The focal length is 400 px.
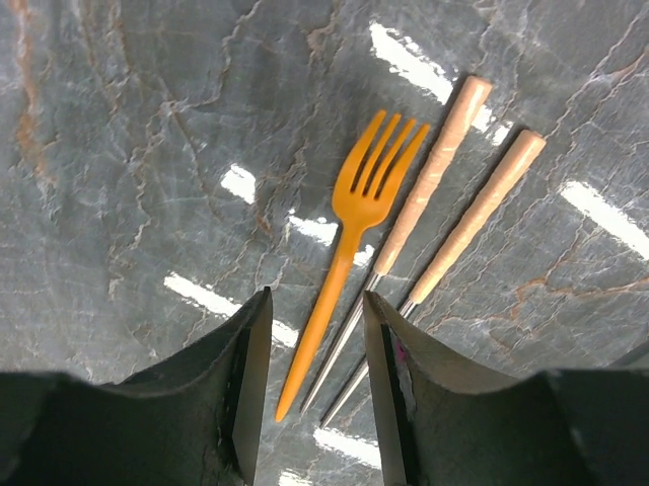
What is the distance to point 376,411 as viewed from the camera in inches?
4.49

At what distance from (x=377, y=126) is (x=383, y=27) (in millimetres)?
30

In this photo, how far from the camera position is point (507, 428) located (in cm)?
4.2

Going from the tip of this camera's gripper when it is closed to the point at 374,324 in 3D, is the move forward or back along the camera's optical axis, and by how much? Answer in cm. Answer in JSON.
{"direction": "back", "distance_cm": 3.4}

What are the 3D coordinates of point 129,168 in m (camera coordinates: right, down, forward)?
(-0.072, -0.028, 0.146)

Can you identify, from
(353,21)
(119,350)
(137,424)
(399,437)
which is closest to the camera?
(137,424)

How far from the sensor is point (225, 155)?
14.4cm

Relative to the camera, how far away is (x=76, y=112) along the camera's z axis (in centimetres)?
13.6

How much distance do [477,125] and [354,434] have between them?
0.184 metres

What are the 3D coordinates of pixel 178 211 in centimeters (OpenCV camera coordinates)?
(-5.6, -1.3, 15.5)

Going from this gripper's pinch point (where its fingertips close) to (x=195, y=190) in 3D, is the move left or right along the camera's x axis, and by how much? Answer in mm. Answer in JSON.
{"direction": "left", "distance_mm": 47}

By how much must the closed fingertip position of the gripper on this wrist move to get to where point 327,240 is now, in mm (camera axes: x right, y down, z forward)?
(4, -22, 13)

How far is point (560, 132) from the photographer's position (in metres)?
0.139

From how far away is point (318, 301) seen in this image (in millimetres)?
176

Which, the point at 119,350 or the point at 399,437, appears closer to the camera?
the point at 399,437

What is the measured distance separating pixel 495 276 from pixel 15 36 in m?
0.195

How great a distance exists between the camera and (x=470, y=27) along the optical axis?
4.82 inches

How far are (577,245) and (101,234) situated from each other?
0.645 feet

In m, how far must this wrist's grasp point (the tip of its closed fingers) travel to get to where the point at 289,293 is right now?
0.031

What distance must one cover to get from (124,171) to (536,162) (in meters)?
0.153

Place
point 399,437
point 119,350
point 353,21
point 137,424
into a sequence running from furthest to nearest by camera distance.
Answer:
point 119,350 → point 353,21 → point 399,437 → point 137,424

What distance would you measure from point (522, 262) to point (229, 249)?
12.4cm

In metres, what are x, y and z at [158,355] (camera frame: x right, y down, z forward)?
(-0.082, 0.056, 0.197)

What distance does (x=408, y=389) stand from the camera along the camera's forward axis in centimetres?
7.4

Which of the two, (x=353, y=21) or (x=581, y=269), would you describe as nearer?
(x=353, y=21)

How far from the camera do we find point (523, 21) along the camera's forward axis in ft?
0.398

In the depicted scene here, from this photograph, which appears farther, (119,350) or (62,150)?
(119,350)
